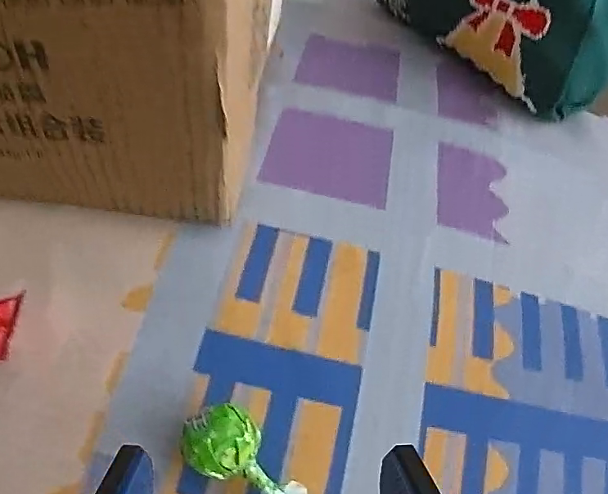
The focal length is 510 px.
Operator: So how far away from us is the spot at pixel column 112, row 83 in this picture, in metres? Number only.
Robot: 0.151
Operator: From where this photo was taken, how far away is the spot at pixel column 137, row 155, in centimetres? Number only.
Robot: 17.9
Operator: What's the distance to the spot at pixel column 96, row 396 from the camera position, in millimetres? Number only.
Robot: 165
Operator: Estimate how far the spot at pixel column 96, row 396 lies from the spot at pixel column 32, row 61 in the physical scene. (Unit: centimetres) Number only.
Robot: 12.0
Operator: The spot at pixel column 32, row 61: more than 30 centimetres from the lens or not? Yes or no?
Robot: no
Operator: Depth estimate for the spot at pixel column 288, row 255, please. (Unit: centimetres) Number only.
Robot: 21.1
